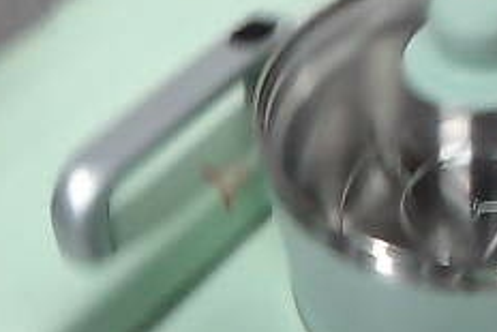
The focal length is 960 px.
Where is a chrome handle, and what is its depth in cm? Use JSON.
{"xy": [82, 221], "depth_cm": 36.7}
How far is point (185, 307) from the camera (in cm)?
40.1
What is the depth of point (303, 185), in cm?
34.5
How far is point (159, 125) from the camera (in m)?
0.378
